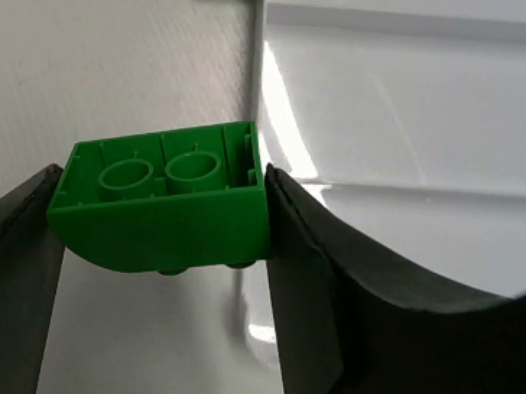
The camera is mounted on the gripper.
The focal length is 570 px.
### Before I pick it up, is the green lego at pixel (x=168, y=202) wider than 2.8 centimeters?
Yes

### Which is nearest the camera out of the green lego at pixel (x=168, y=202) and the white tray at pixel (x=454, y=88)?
The green lego.

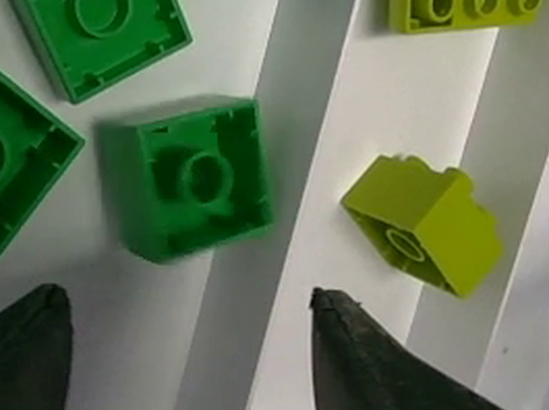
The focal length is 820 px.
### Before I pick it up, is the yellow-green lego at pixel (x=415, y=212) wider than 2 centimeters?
Yes

